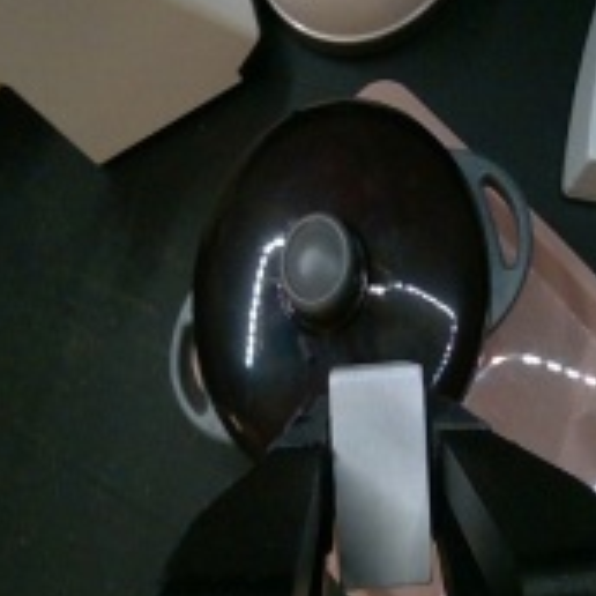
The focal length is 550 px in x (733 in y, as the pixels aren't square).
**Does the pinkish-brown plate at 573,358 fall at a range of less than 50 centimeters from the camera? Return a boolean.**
True

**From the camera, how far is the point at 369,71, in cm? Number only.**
29.7

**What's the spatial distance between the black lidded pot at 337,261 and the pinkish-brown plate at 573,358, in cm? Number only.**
12.9

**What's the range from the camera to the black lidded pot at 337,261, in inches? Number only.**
7.1

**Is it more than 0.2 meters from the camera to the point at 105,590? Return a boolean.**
True

